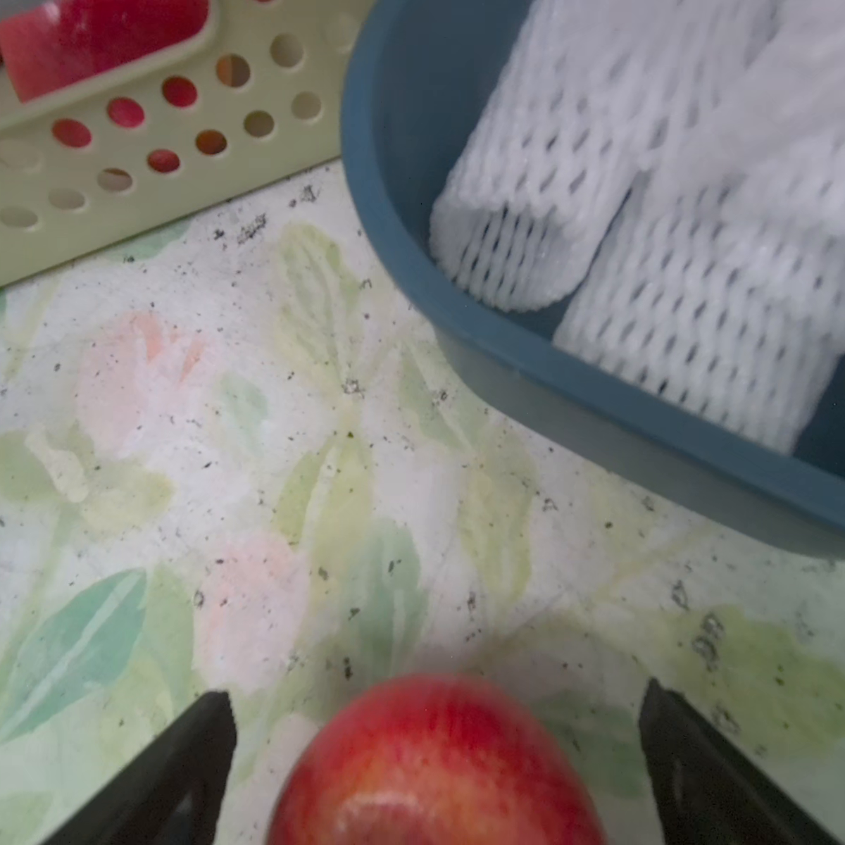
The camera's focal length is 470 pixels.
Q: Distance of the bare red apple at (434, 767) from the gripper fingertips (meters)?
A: 0.016
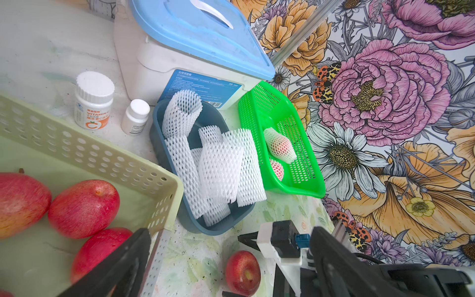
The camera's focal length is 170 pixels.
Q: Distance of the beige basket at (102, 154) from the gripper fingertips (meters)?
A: 0.204
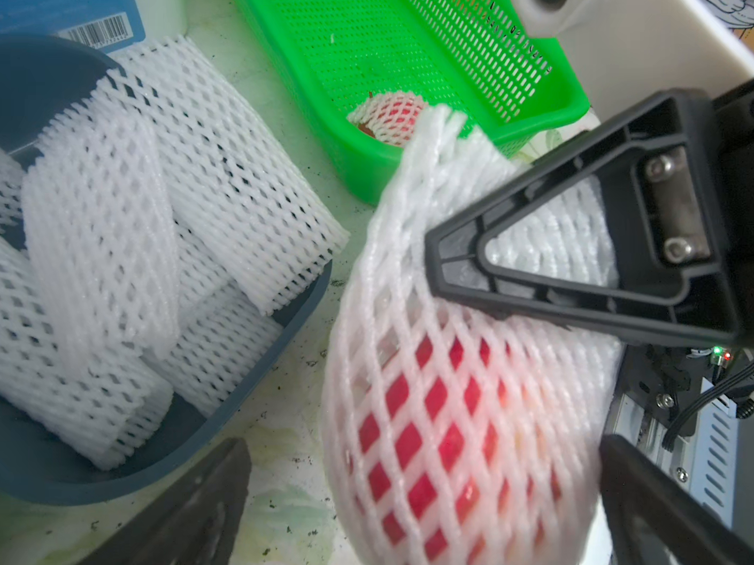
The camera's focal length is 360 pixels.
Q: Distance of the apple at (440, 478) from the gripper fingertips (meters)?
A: 0.030
